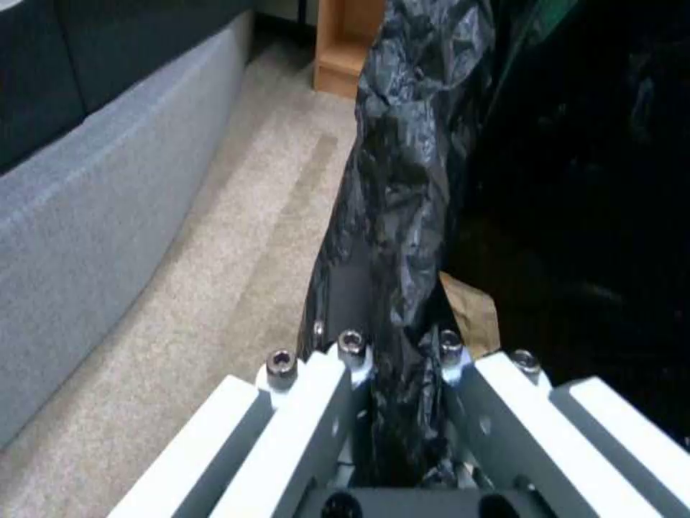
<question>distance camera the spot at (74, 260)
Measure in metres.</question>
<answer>Roughly 0.357 m</answer>
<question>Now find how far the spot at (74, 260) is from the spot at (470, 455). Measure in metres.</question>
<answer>Roughly 0.410 m</answer>
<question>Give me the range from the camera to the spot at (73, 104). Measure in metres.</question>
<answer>Roughly 0.359 m</answer>
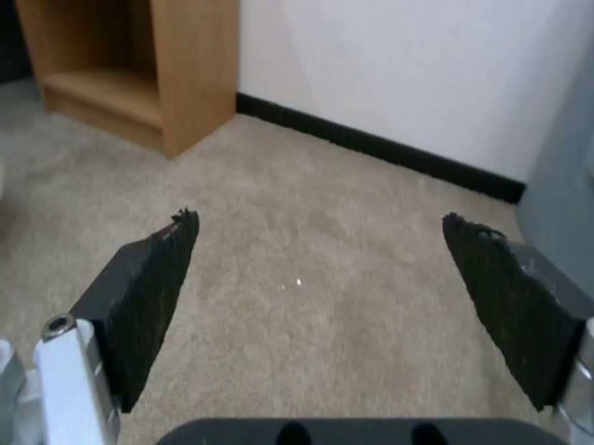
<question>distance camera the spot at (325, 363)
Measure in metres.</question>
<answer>Roughly 0.404 m</answer>
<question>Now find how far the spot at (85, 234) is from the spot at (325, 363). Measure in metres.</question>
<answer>Roughly 0.428 m</answer>
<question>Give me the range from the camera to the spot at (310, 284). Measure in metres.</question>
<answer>Roughly 0.500 m</answer>
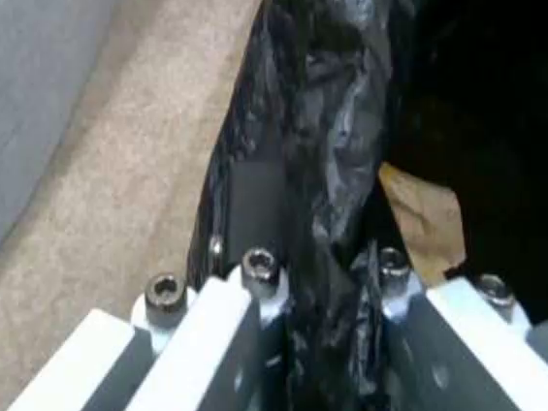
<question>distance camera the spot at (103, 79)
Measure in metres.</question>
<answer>Roughly 0.601 m</answer>
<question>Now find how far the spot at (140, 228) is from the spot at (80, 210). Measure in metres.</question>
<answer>Roughly 0.064 m</answer>
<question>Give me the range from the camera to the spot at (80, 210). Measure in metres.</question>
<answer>Roughly 0.478 m</answer>
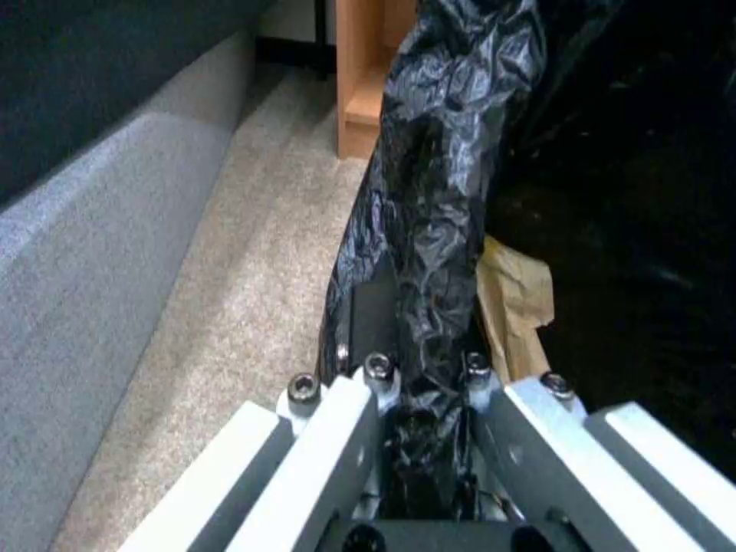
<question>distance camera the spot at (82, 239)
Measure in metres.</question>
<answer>Roughly 0.294 m</answer>
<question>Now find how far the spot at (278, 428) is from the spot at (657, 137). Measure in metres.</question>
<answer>Roughly 0.192 m</answer>
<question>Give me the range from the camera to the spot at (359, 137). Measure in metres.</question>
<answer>Roughly 0.662 m</answer>
